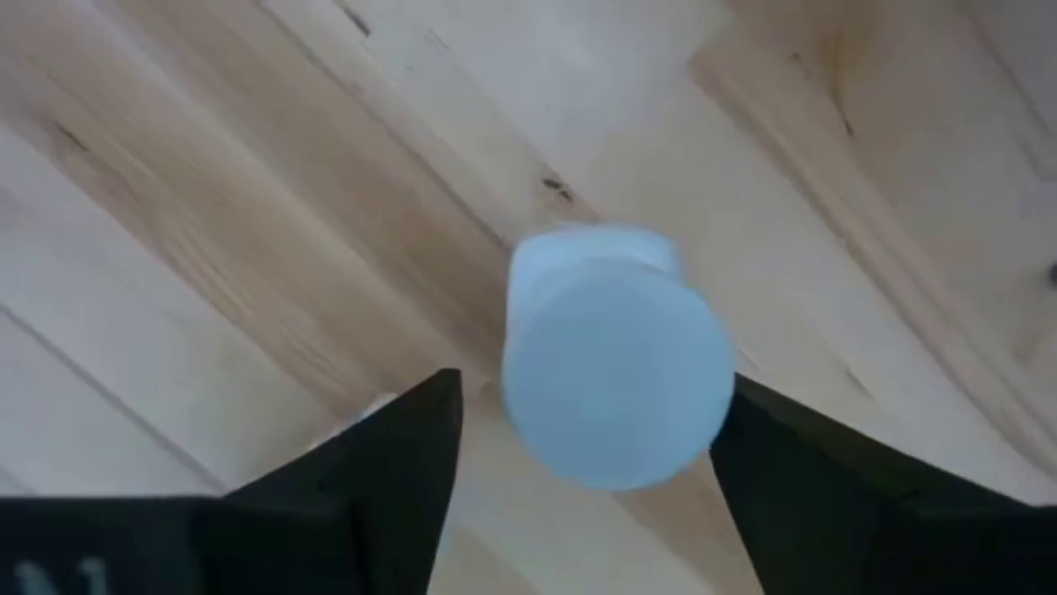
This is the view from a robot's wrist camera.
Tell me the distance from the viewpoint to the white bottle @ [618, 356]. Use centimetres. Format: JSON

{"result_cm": 8.9}

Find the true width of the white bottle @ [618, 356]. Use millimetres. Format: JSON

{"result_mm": 38}

